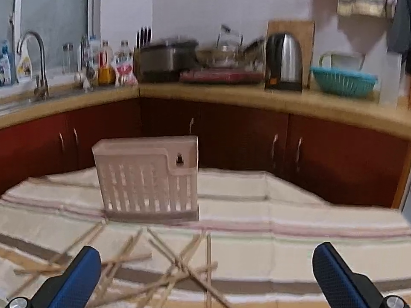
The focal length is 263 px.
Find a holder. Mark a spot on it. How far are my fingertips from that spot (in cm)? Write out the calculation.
Where the fingertips would meet: pixel (208, 247), depth ≈ 12.9 cm
Holder: pixel (147, 180), depth ≈ 45.0 cm
Ahead = object depth − fingertip depth = 45.0 − 12.9 = 32.1 cm
Right of the fingertips ≈ -10.2 cm
Down from the fingertips ≈ -2.8 cm
Straight-line distance = √(ahead² + right² + down²) = √(32.1² + (-10.2)² + (-2.8)²) = 33.8 cm
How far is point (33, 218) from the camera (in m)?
0.484
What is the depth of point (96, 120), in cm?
101.5
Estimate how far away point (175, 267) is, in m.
0.381
